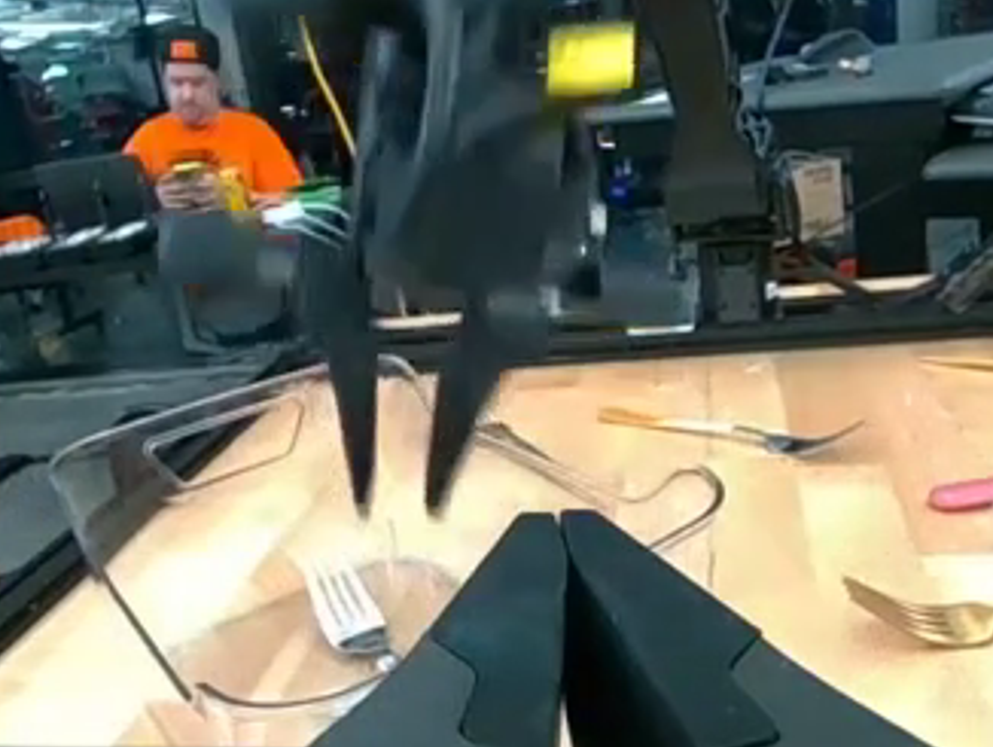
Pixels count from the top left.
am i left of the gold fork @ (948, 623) Yes.
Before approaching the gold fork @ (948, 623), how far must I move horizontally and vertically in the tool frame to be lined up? Right by 18.2 cm, down by 16.8 cm.
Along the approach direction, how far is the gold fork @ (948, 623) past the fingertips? 23.6 cm.
